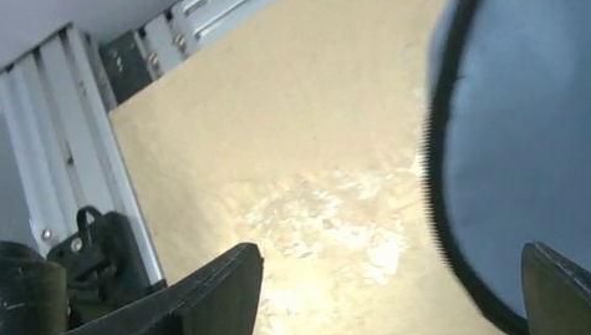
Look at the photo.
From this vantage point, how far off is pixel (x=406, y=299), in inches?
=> Roughly 12.8 in
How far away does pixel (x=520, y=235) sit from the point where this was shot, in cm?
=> Roughly 24.2 cm
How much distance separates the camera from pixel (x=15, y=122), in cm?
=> Roughly 51.9 cm
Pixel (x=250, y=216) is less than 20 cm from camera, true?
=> No
